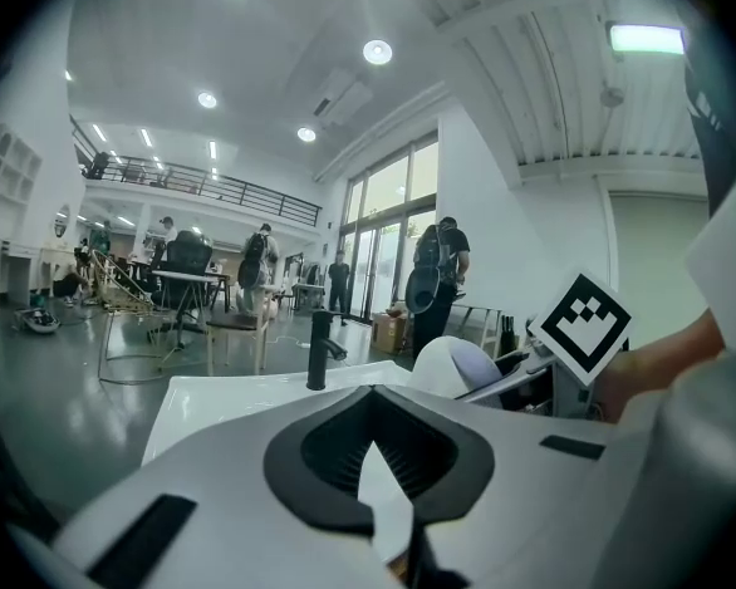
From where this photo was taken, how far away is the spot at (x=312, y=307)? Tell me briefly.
The z-distance from the camera to the spot at (x=312, y=307) is 4.81 m.
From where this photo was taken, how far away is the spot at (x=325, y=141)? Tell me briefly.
The z-distance from the camera to the spot at (x=325, y=141) is 4.59 m.
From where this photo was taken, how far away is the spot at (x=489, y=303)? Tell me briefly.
The z-distance from the camera to the spot at (x=489, y=303) is 2.15 m.
